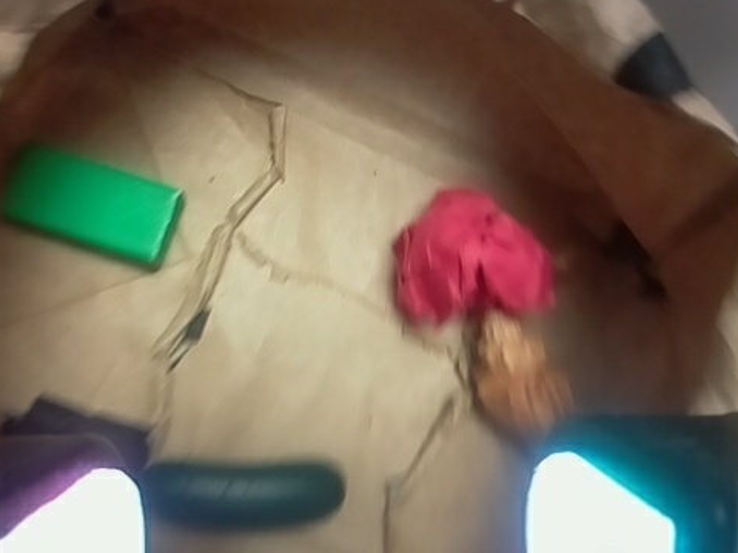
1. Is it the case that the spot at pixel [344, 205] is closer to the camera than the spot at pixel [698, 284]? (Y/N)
N.
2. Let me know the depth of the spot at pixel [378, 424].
205 millimeters.
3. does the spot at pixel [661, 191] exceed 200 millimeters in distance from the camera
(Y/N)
N.
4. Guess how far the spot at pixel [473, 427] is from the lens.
Looks like 213 millimeters.
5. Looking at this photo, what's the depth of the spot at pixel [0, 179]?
175 millimeters.
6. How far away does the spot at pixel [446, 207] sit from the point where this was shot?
It's 192 millimeters away.
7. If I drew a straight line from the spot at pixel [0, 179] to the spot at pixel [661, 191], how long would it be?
approx 233 millimeters
